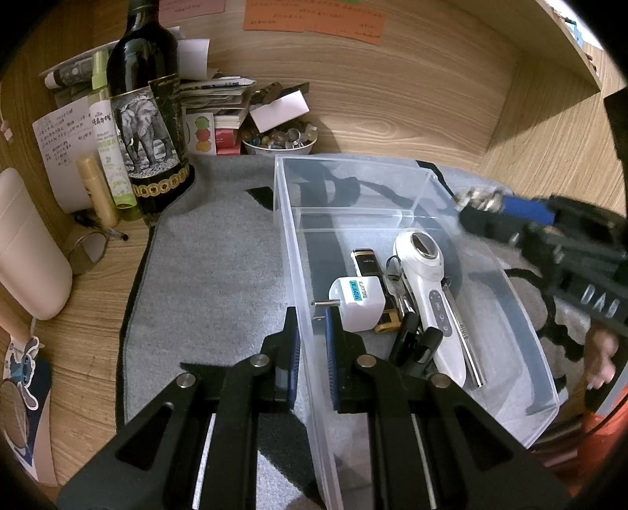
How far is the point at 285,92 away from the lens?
26.4 centimetres

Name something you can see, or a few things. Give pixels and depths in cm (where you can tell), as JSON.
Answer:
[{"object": "clear plastic bin", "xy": [510, 283]}, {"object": "yellow tube", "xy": [96, 188]}, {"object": "white plug adapter", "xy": [359, 298], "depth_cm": 15.2}, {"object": "black lighter", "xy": [367, 263], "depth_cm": 20.9}, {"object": "grey mat", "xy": [212, 267], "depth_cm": 20.0}, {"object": "pink cylinder", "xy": [28, 251]}]

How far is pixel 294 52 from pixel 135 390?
43.4cm

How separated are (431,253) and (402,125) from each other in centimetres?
30.5

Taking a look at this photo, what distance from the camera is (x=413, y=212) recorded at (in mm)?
256

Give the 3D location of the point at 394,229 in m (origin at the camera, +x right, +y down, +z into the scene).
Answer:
(0.092, -0.028, 0.264)

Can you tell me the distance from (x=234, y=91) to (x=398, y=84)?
0.906 feet

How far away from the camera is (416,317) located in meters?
0.173

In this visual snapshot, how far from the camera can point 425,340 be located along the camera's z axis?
154mm

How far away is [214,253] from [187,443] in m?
0.184

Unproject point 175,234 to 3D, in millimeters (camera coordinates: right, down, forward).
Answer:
(-137, -20, 210)

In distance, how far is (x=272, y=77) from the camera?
28.9 centimetres

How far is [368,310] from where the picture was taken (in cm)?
15.3

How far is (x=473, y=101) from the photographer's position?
33.4 centimetres

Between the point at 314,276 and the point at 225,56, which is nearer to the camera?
the point at 314,276

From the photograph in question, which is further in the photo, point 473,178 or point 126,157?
point 473,178

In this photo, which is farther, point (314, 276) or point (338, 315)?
point (314, 276)

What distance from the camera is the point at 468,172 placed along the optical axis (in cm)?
39.7
